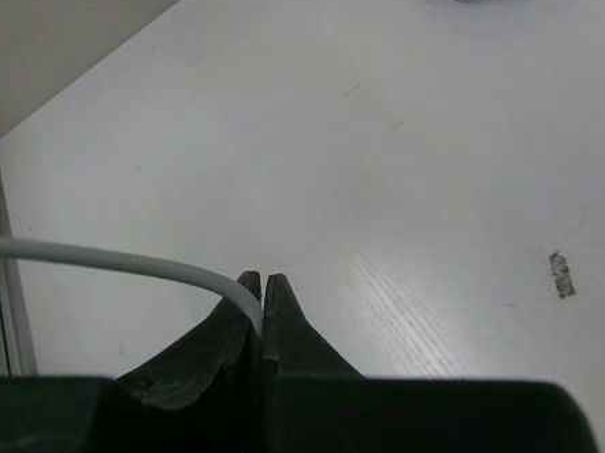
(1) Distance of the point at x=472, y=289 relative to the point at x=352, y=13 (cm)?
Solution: 31.4
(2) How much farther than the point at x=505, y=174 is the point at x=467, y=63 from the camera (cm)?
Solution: 5.9
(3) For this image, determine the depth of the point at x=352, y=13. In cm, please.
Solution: 53.3
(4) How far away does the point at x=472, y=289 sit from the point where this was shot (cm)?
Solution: 36.2
